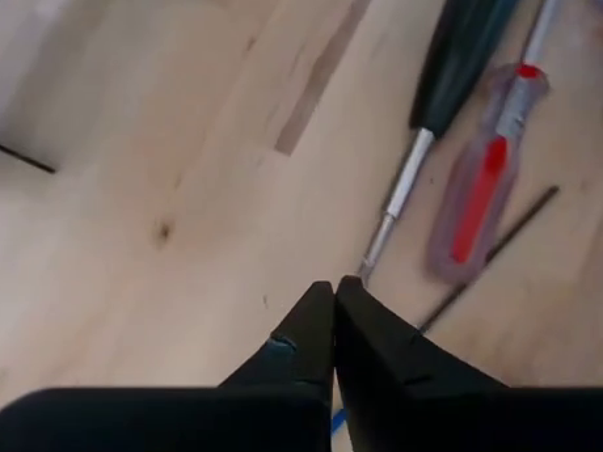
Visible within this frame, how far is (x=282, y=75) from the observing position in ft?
0.686

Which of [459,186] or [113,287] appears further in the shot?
[113,287]

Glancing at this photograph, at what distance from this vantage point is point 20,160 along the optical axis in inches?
8.53

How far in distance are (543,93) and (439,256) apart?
82 millimetres

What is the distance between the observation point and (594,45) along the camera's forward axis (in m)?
0.194

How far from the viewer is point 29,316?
0.657 feet

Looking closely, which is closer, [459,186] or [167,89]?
[459,186]

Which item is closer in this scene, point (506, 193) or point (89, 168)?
point (506, 193)

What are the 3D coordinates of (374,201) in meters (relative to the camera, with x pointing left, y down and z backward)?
(-0.033, -0.011, -0.192)

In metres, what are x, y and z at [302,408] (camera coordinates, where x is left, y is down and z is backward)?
(0.000, 0.015, -0.035)

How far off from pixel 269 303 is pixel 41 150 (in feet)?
0.472

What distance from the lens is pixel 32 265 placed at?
0.205m

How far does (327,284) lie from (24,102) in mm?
211

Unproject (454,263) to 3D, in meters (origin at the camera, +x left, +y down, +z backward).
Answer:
(-0.059, 0.015, -0.166)

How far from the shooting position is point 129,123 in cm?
21.4

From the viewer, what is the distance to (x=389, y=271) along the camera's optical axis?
0.186m

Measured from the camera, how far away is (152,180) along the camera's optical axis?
206 mm

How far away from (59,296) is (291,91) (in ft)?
0.491

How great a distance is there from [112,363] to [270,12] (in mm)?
188

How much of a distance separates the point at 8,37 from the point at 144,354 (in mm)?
192

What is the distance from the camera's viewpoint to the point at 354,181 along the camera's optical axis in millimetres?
195
